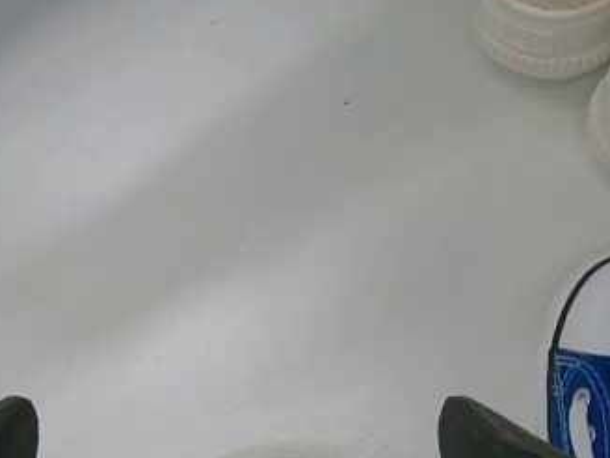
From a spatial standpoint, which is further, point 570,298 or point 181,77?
point 181,77

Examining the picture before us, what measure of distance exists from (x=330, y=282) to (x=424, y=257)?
0.05m

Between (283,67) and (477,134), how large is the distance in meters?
0.13

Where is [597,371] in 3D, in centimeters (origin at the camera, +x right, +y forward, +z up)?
(12.4, 31.2, -6.1)

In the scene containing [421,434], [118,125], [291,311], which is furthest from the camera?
[118,125]

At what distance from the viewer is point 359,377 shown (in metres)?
0.38

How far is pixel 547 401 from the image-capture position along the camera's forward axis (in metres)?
0.33

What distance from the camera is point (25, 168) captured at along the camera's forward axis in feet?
1.58

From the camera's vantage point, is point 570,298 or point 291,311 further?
point 291,311

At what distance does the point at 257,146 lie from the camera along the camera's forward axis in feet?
1.46

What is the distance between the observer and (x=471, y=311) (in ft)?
1.25

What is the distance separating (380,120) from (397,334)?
12.7 centimetres

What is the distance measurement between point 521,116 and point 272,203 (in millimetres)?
145

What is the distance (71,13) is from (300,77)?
0.598 feet

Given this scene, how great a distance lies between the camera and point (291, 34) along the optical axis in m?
0.47

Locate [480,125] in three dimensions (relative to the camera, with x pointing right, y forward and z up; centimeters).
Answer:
(9.6, 41.8, 5.6)

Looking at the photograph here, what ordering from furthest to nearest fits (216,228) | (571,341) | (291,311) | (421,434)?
(216,228) > (291,311) > (421,434) > (571,341)

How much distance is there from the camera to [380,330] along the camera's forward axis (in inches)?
15.22

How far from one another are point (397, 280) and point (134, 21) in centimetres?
25.7

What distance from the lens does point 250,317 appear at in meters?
0.41

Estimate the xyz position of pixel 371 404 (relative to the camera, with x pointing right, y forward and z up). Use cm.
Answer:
(3.4, 37.3, -9.1)

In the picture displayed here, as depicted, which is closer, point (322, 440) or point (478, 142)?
point (322, 440)

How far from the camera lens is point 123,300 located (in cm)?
42.7
